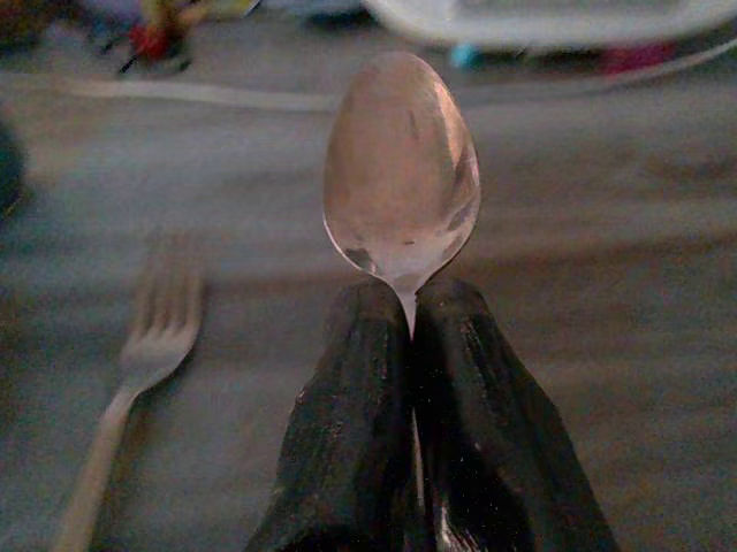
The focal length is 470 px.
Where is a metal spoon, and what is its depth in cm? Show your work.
Position in the image: (403, 189)
Endpoints: (348, 260), (450, 94)
Span in pixels = sqrt((450 - 348)^2 + (260 - 94)^2) = 195 px
True span ≈ 5.1 cm
Distance from the camera = focal length * true span / span in pixels = 470 * 5.1 / 195 = 12.3 cm
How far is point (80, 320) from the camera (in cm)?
14.8
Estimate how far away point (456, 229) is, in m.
0.116
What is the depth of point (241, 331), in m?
0.139
